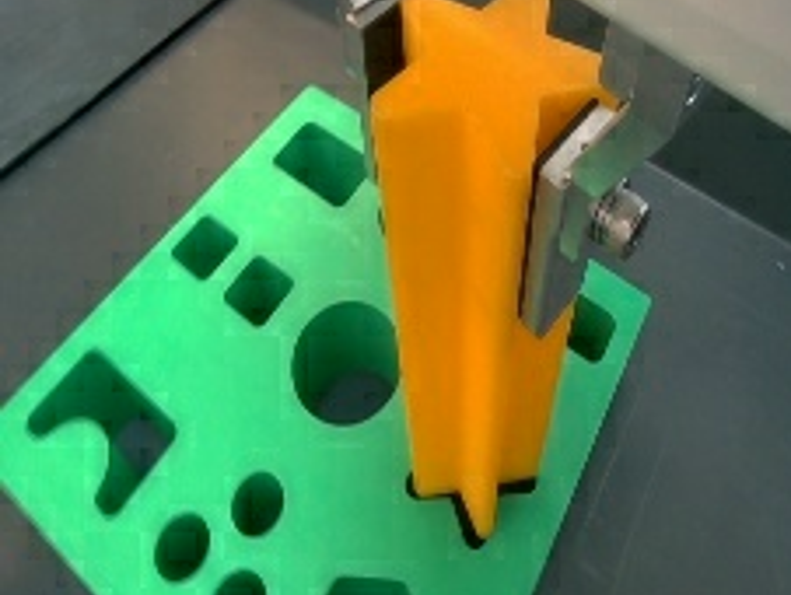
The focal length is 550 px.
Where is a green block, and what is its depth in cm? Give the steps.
Position in the image: (194, 453)
Endpoints: (96, 315), (531, 589)
Span in the image = √((531 - 96)² + (589 - 315)²) = 514 px
Physical span ≈ 22.7 cm
Depth = focal length × physical span / span in the image = 550 × 22.7 / 514 = 24.3 cm
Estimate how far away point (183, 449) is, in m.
0.238
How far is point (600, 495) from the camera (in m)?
0.288
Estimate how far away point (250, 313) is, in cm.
29.8
